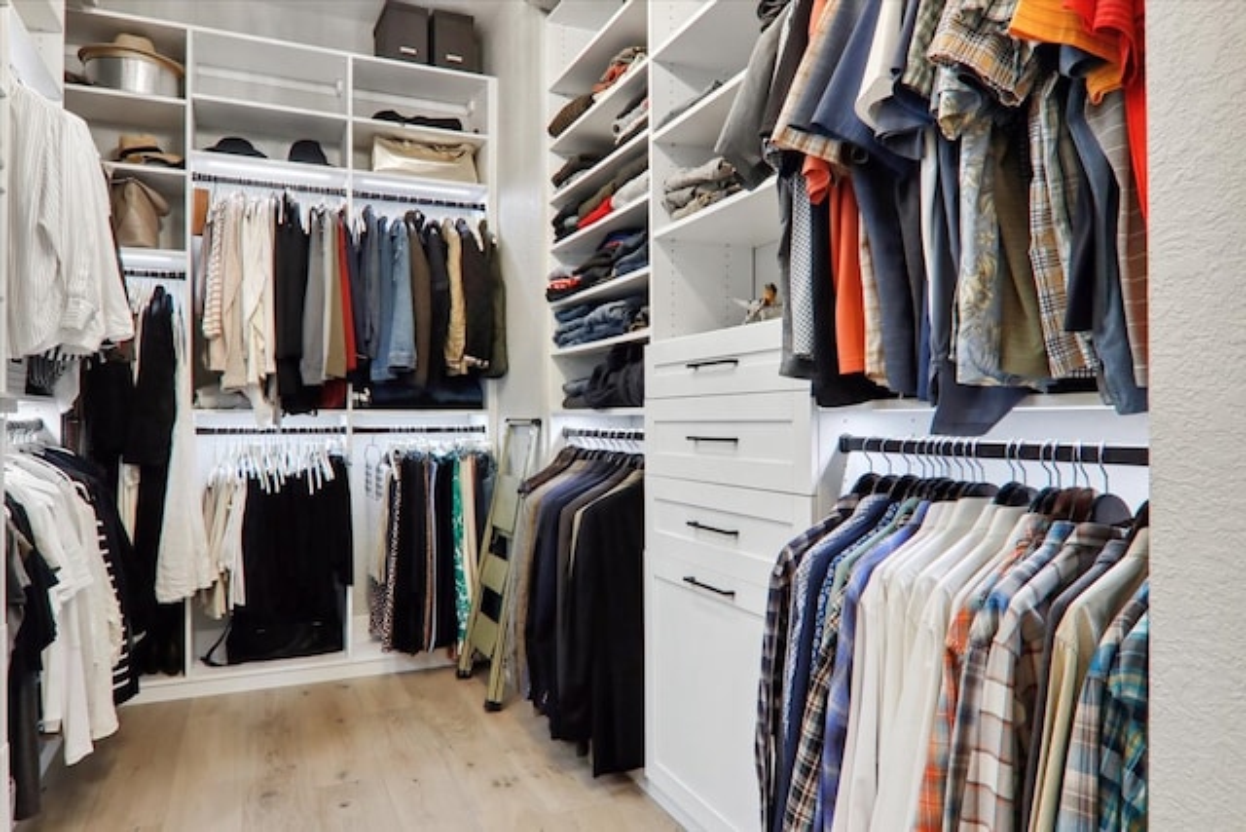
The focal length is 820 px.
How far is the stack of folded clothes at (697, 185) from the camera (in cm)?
215.2
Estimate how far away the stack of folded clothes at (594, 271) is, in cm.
270.1
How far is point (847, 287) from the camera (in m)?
1.328
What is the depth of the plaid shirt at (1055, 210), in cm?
98.9
